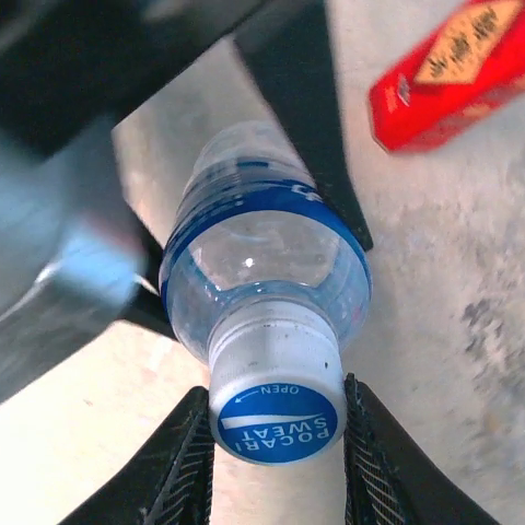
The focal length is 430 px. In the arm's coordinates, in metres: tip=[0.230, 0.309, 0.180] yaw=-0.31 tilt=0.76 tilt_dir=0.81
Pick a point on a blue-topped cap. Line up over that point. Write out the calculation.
Blue-topped cap: pixel (275, 408)
Going straight down, the gripper lands at: (279, 406)
Error right in the picture ≈ -0.006 m
Error up in the picture ≈ 0.001 m
Picture right, in the arm's axes = (cos(yaw), sin(yaw)) = (cos(-0.31), sin(-0.31)) = (0.952, -0.305)
Picture up, in the arm's axes = (-sin(yaw), cos(yaw)) = (0.305, 0.952)
Move = error right × picture right + error up × picture up = -0.006 × (0.952, -0.305) + 0.001 × (0.305, 0.952) = (-0.005, 0.003) m
Goal = tip + move = (0.230, 0.309) + (-0.005, 0.003) = (0.225, 0.312) m
Distance to move = √((-0.005)² + 0.003²) = 0.006 m
Lined up already (within 0.02 m)? 0.006 < 0.02, so yes
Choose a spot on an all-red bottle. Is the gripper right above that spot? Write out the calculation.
All-red bottle: pixel (491, 60)
Going straight down, the gripper lands at: (279, 406)
Error right in the picture ≈ 0.152 m
Error up in the picture ≈ 0.166 m
Picture right, in the arm's axes = (cos(yaw), sin(yaw)) = (cos(-0.31), sin(-0.31)) = (0.952, -0.305)
Picture up, in the arm's axes = (-sin(yaw), cos(yaw)) = (0.305, 0.952)
Move = error right × picture right + error up × picture up = 0.152 × (0.952, -0.305) + 0.166 × (0.305, 0.952) = (0.195, 0.112) m
Goal = tip + move = (0.230, 0.309) + (0.195, 0.112) = (0.425, 0.421) m
Distance to move = √(0.195² + 0.112²) = 0.225 m
Lined up (within 0.02 m)? 0.225 ≥ 0.02, so no
